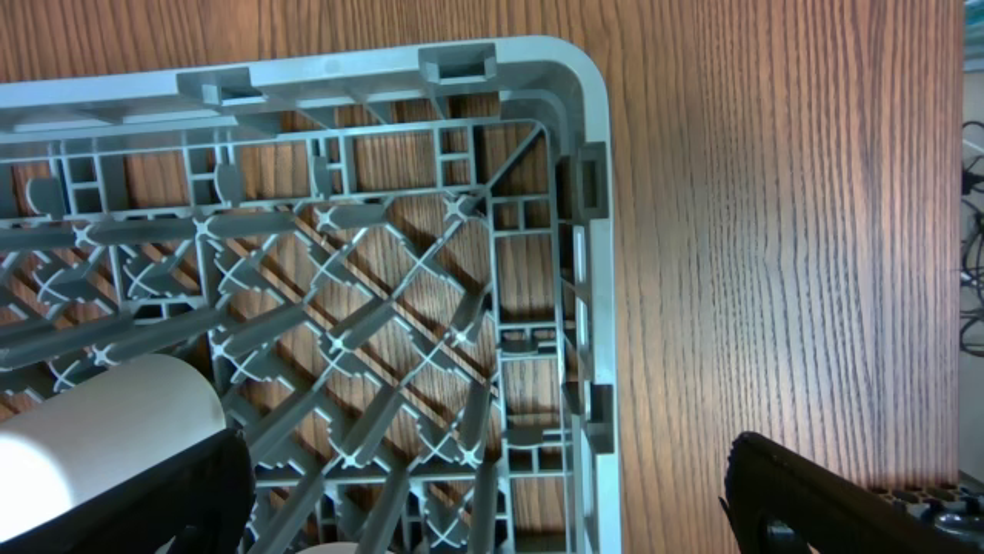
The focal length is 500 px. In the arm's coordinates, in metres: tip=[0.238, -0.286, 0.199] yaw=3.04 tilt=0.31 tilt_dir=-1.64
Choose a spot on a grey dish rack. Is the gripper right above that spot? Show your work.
Grey dish rack: pixel (203, 113)
Spot straight below the gripper: (493, 294)
Gap right in the picture ≈ -0.134 m
Gap up in the picture ≈ 0.092 m
Picture right, in the arm's axes = (cos(yaw), sin(yaw)) = (cos(3.04), sin(3.04)) = (-0.995, 0.101)
Picture up, in the arm's axes = (-sin(yaw), cos(yaw)) = (-0.101, -0.995)
Move = gap right × picture right + gap up × picture up = -0.134 × (-0.995, 0.101) + 0.092 × (-0.101, -0.995) = (0.124, -0.105) m
New position = tip + move = (0.238, -0.286) + (0.124, -0.105) = (0.362, -0.391) m
Length of the move = √(0.124² + (-0.105)²) = 0.162 m
Lined up (within 0.02 m)? 0.162 ≥ 0.02, so no
